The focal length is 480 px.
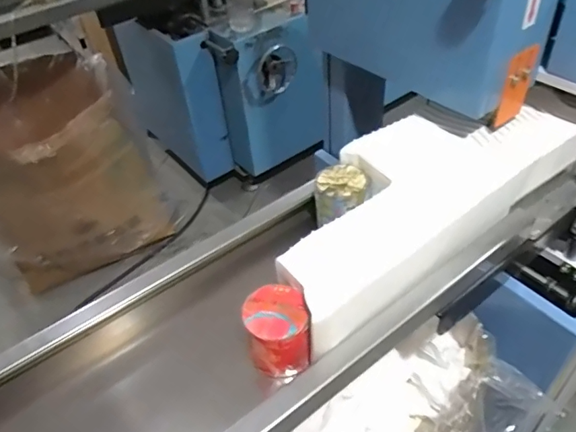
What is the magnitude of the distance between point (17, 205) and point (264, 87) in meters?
0.95

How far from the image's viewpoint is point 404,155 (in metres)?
0.79

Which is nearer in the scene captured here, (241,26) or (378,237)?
(378,237)

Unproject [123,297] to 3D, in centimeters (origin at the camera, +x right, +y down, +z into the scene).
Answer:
(-24.2, 12.0, 71.1)

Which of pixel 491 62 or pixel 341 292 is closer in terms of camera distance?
pixel 341 292

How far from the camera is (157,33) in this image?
187.0 cm

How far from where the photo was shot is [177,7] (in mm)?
1779

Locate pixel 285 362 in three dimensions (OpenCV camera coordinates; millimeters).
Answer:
(-3, 187, 619)

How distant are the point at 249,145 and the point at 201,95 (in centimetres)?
28.1

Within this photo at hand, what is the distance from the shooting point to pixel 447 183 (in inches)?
29.02

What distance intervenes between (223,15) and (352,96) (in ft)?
3.20

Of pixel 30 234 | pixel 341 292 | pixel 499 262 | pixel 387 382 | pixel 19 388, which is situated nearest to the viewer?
pixel 341 292

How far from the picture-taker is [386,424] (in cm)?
88.2

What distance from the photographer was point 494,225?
29.97 inches

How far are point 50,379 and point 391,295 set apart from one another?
497mm

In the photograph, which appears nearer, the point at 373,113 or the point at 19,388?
the point at 19,388

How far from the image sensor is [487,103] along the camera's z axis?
0.73m

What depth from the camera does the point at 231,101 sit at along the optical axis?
1923mm

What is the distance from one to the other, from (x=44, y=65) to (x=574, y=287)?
1.89m

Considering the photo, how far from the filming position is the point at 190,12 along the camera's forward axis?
1.82m

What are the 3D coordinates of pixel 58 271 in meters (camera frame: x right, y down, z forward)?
(-0.860, 0.208, 1.816)

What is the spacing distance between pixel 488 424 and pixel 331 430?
10.55 inches

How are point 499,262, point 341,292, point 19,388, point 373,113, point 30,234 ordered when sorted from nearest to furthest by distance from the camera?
1. point 341,292
2. point 19,388
3. point 499,262
4. point 373,113
5. point 30,234
